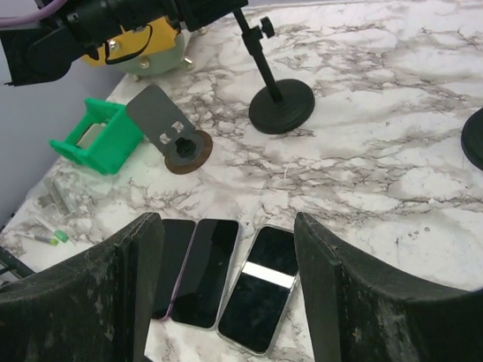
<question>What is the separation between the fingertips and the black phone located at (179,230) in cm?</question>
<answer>Distance from the claw tips to the black phone located at (179,230) is estimated at 38.4 cm.</answer>
